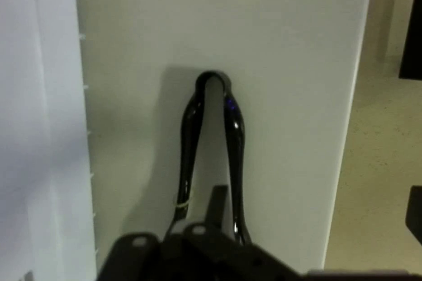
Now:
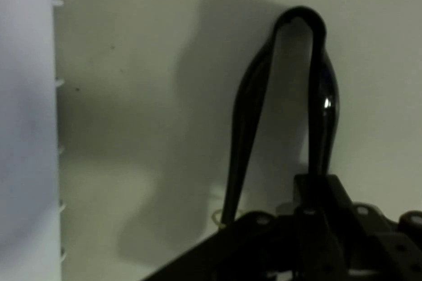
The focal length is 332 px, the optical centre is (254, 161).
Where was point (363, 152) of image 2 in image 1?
[282, 152]
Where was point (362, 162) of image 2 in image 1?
[284, 159]
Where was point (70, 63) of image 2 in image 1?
[95, 120]
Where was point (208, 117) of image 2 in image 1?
[181, 142]
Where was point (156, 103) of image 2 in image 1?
[148, 138]
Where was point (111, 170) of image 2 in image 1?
[124, 186]
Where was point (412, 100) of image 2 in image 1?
[304, 115]
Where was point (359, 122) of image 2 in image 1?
[275, 133]
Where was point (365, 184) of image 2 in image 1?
[289, 174]
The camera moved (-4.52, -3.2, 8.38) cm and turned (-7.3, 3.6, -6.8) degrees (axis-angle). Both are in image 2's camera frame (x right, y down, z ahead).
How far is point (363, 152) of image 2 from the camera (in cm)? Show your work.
Same point in image 1: (282, 152)
Lens distortion: small
Without the rotation = (282, 152) rotated by (7.3, -3.6, 6.8) degrees = (265, 112)
Parallax in x = 265 - 363 = -98 px
Pixels from centre = 265 - 254 = 11 px
Depth = (focal length * move right - pixels from centre * move ahead) / parallax = (332 * (-4.52) - 11 * 8.38) / (-98) = (-1500.64 - 92.18) / (-98) = -1592.82 / (-98) = 16.3 cm
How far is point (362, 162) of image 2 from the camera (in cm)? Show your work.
Same point in image 1: (284, 159)
Lens distortion: small
Without the rotation = (284, 159) rotated by (7.3, -3.6, 6.8) degrees = (266, 119)
Parallax in x = 266 - 362 = -96 px
Pixels from centre = 266 - 254 = 12 px
Depth = (focal length * move right - pixels from centre * move ahead) / parallax = (332 * (-4.52) - 12 * 8.38) / (-96) = (-1500.64 - 100.56) / (-96) = -1601.2 / (-96) = 16.7 cm
